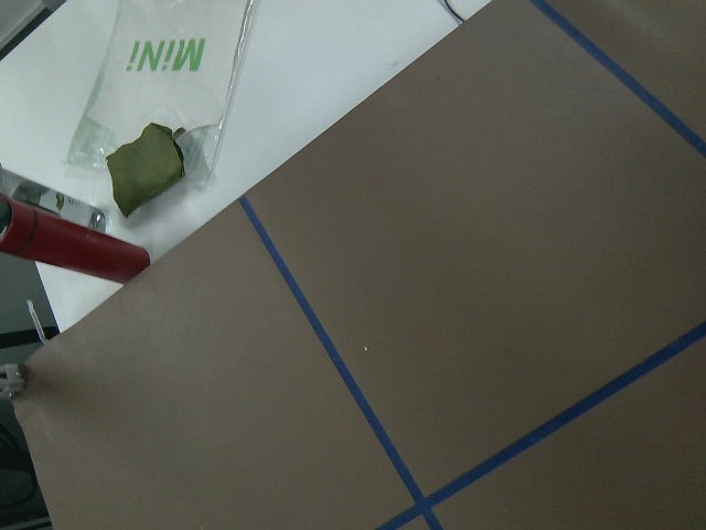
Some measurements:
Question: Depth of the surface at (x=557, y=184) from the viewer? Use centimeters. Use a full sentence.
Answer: The distance from the camera to the surface at (x=557, y=184) is 50.0 centimeters.

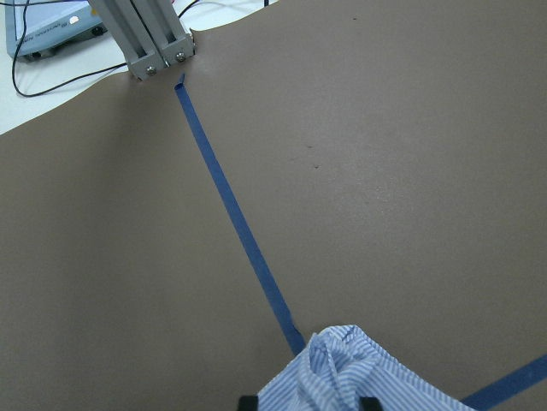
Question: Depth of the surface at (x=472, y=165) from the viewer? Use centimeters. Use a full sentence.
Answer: The distance from the camera to the surface at (x=472, y=165) is 28.7 centimeters.

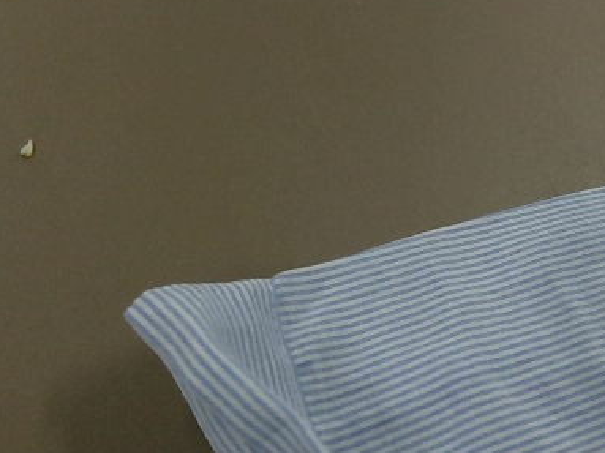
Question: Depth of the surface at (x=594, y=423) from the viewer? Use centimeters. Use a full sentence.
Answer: The distance from the camera to the surface at (x=594, y=423) is 19.9 centimeters.

